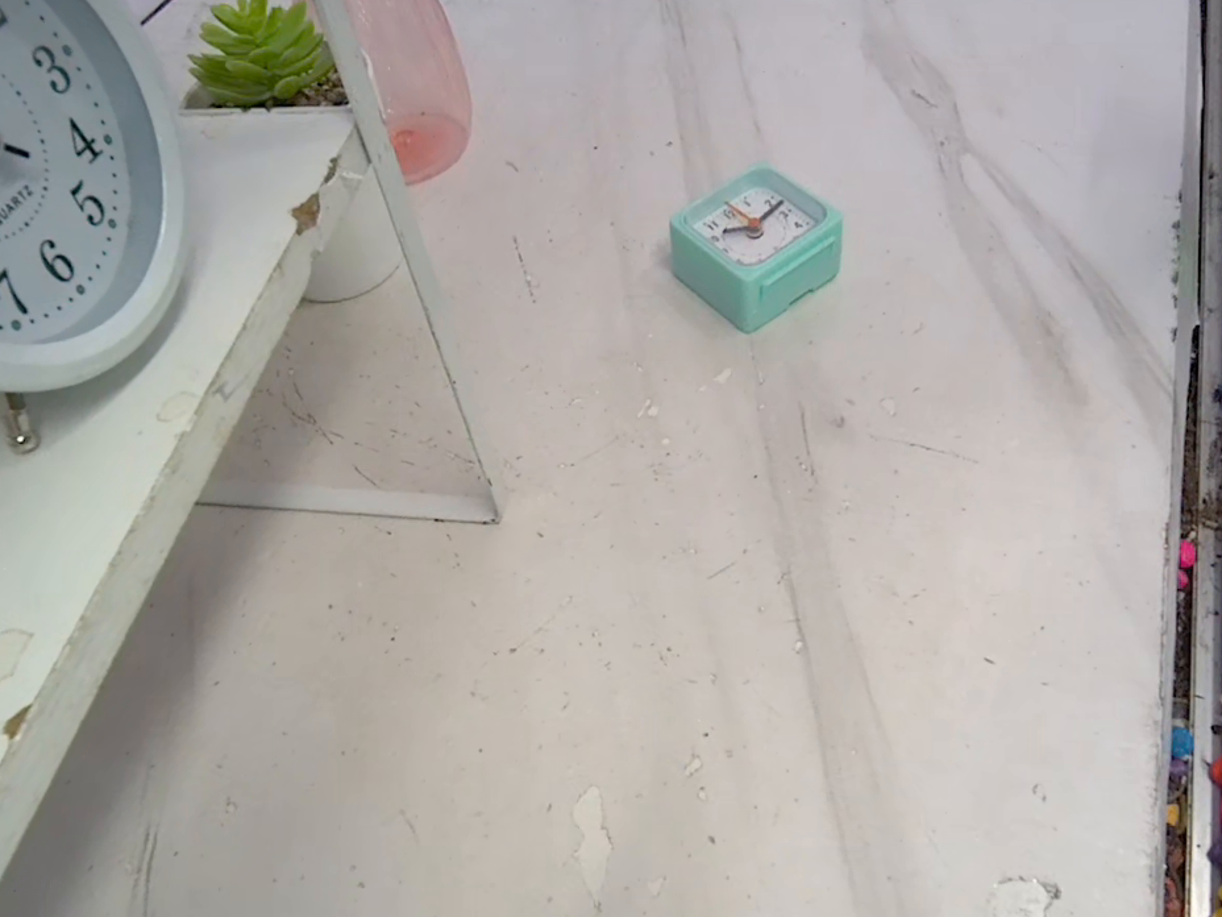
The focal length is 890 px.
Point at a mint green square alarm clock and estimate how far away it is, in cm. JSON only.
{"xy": [752, 239], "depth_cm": 41.3}
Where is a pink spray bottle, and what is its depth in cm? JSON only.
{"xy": [402, 25], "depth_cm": 47.1}
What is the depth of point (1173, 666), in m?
0.313
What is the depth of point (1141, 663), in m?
0.306
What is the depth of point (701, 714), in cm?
31.5
